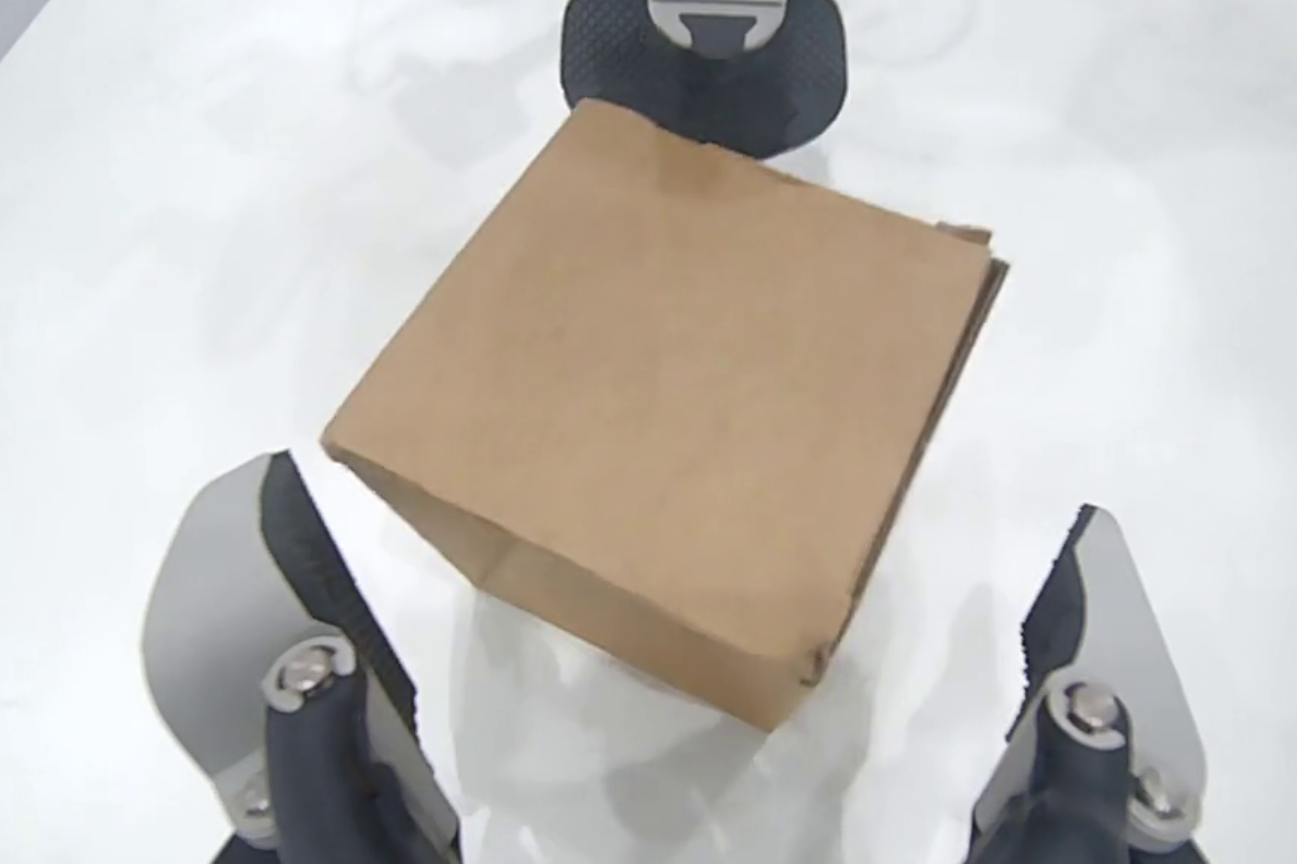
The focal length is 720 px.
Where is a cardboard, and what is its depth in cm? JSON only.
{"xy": [658, 408], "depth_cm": 10.4}
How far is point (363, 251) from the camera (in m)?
0.22
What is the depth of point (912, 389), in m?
0.11
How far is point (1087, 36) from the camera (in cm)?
26.5
